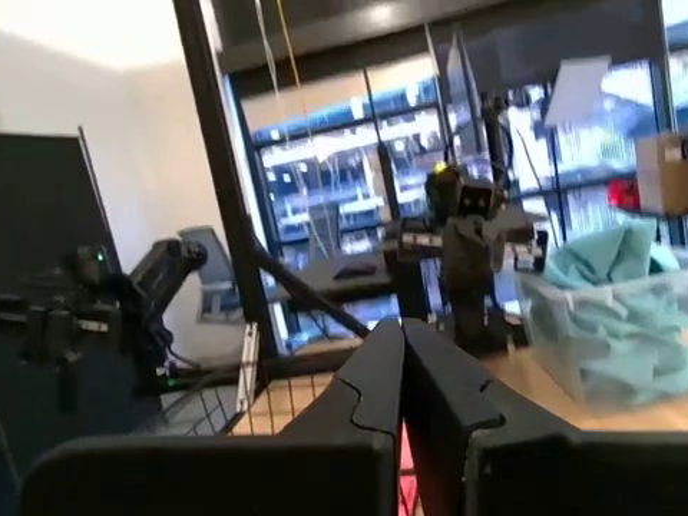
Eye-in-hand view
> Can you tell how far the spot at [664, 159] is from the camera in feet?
6.9
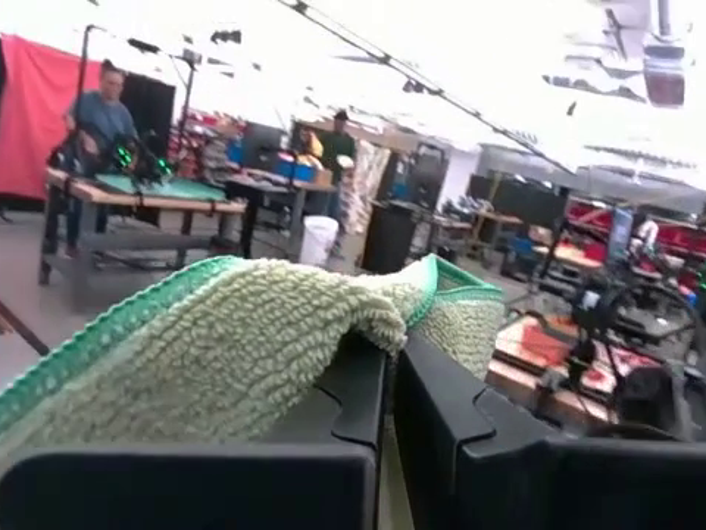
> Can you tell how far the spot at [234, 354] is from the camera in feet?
0.3
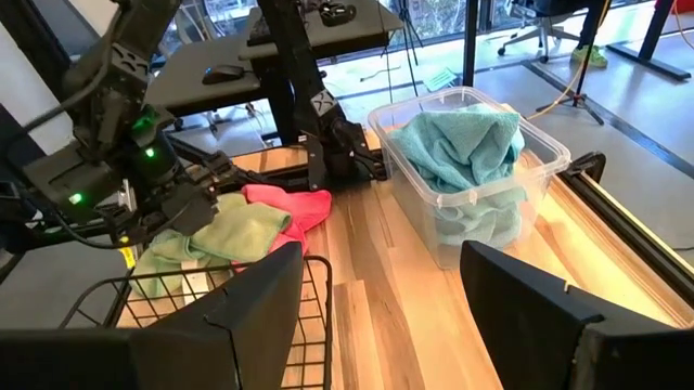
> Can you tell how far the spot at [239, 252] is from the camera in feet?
1.7
